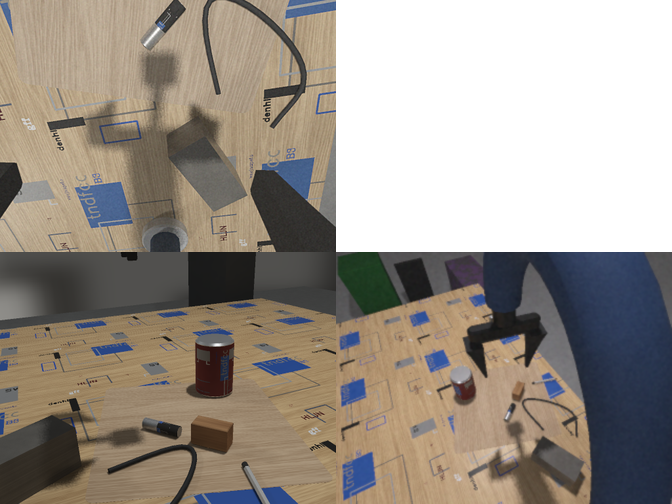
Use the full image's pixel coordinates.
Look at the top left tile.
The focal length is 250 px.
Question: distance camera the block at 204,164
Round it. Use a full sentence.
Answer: Measured from the camera, the block at 204,164 is 35 cm away.

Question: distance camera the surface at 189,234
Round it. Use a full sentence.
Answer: Measured from the camera, the surface at 189,234 is 50 cm away.

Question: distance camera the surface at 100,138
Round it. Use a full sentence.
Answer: Measured from the camera, the surface at 100,138 is 39 cm away.

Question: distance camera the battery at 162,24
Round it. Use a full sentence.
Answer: Measured from the camera, the battery at 162,24 is 30 cm away.

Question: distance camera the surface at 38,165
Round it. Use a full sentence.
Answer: Measured from the camera, the surface at 38,165 is 41 cm away.

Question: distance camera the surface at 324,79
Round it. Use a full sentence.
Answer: Measured from the camera, the surface at 324,79 is 36 cm away.

